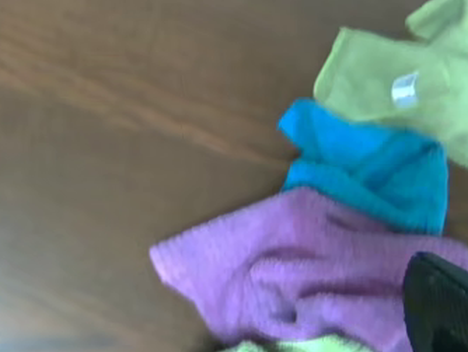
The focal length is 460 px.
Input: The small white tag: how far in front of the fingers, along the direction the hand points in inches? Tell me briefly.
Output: 13.4 in in the pointing direction.
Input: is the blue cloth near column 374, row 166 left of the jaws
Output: nope
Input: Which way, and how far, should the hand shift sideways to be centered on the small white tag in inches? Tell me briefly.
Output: Approximately 8.4 in right.
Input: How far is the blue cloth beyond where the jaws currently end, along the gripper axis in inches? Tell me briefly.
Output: 11.7 in forward.
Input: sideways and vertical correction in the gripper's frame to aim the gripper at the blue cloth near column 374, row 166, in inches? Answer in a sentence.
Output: Shift 7.2 in right and 5.5 in down.
